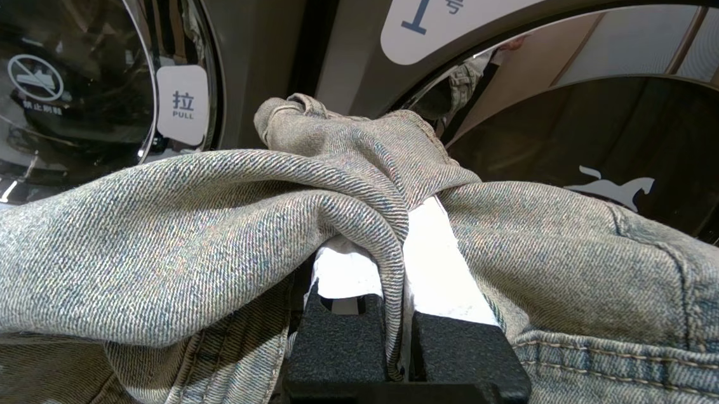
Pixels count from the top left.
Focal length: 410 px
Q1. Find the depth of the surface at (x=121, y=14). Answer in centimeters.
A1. 39.1 centimeters.

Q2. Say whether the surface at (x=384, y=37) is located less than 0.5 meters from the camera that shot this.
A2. yep

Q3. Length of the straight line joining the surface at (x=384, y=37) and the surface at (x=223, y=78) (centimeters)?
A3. Somewhere around 18.0 centimeters.

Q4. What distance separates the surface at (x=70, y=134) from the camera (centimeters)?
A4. Somewhere near 49.2 centimeters.

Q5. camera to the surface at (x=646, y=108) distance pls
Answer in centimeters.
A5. Close to 40.2 centimeters.

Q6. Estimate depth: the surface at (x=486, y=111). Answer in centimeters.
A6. Roughly 41.0 centimeters from the viewpoint.

